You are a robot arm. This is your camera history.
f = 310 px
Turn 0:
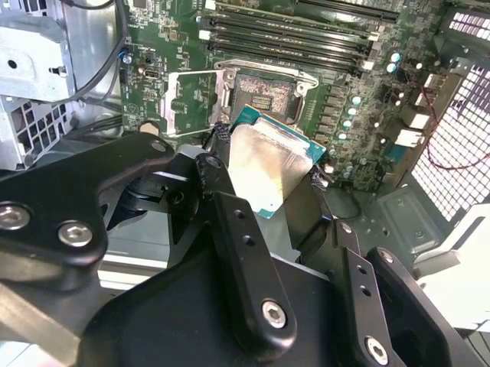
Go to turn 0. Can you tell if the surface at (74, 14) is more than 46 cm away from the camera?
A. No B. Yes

A.

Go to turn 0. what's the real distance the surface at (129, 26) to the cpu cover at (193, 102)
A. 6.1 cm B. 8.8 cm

B.

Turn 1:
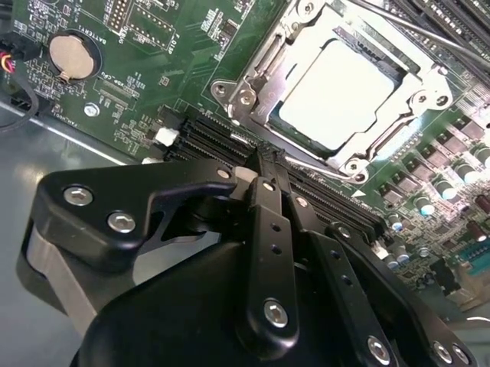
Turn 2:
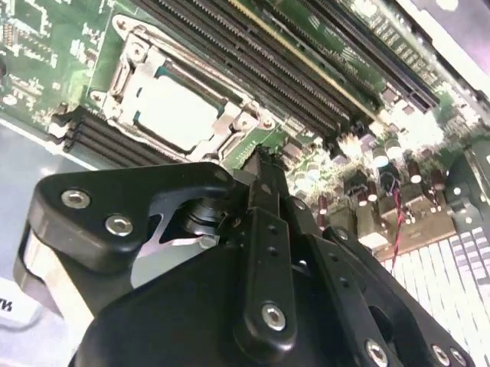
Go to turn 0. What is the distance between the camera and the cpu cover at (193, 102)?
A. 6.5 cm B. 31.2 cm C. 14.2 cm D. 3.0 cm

B.

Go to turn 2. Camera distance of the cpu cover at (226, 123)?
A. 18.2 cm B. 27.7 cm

A.

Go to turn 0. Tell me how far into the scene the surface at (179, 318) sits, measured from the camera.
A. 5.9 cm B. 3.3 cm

A.

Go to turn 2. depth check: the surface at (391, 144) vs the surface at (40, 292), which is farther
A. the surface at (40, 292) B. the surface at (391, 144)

B.

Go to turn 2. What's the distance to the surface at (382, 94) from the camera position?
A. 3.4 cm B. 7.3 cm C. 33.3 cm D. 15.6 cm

D.

